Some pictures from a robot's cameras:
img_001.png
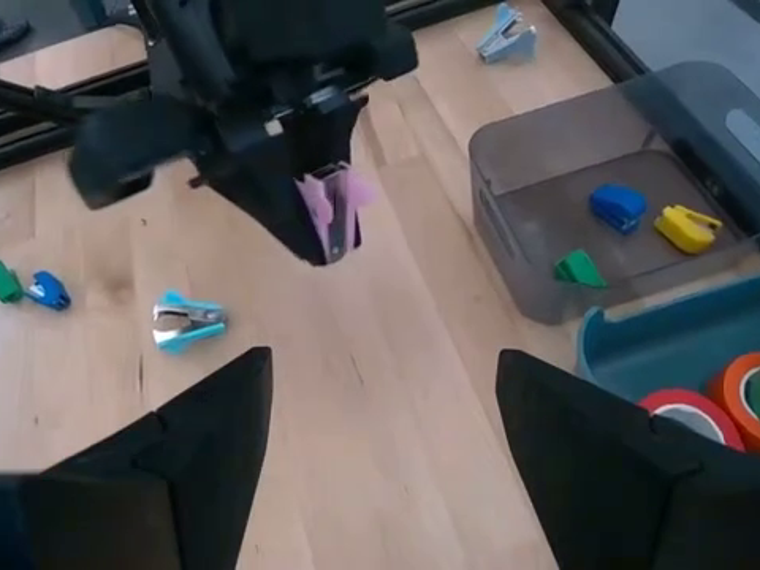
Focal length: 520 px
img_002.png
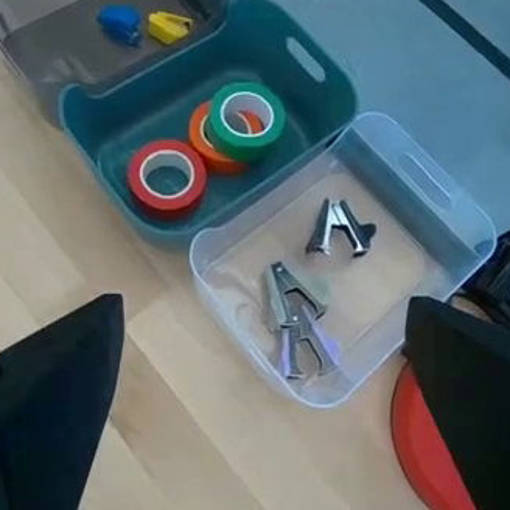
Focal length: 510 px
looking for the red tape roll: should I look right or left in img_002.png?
left
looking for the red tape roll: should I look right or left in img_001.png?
right
